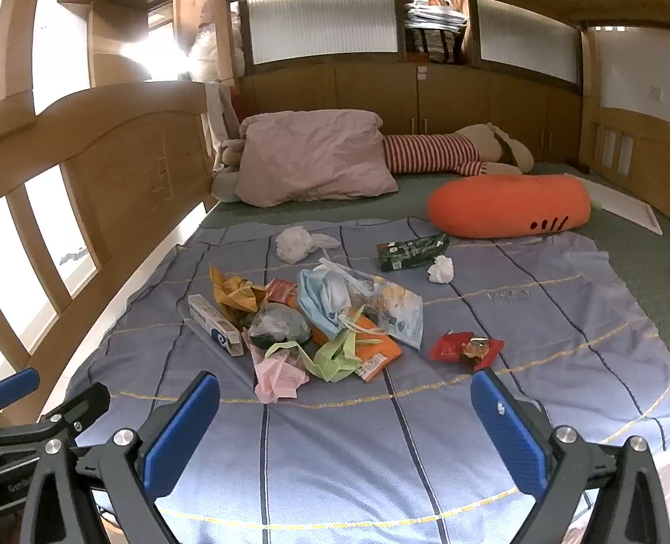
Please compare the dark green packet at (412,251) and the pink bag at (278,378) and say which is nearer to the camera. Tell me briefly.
The nearer one is the pink bag.
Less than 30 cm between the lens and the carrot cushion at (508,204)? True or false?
false
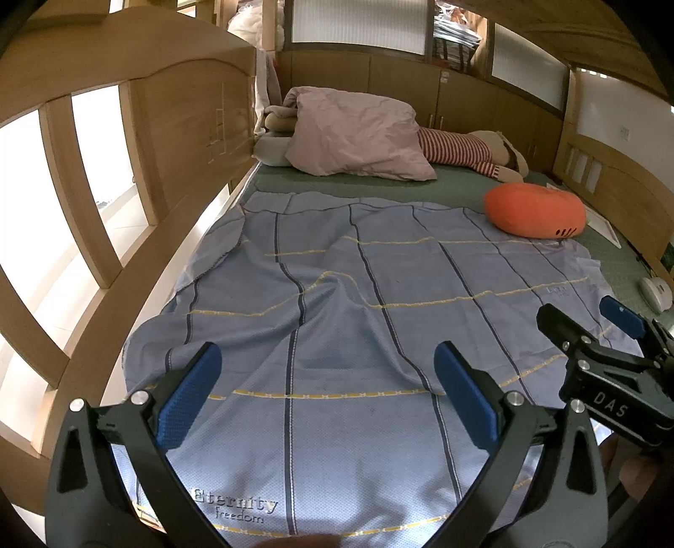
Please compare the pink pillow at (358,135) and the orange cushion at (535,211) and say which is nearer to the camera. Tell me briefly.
The nearer one is the orange cushion.
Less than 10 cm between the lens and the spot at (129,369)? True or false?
false
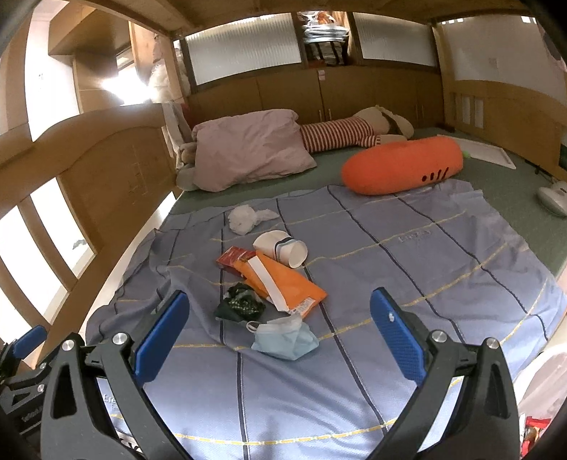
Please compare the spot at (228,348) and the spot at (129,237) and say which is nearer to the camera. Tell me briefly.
The nearer one is the spot at (228,348).
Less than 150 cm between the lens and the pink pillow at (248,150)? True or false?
true
